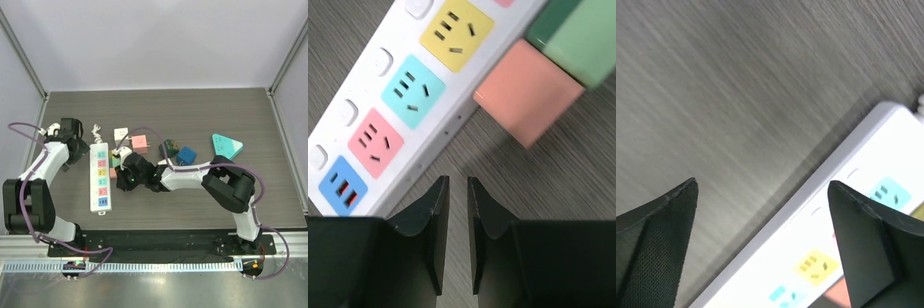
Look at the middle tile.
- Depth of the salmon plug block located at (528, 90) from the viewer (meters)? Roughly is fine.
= 0.13
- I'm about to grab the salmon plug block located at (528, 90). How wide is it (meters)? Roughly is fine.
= 0.04
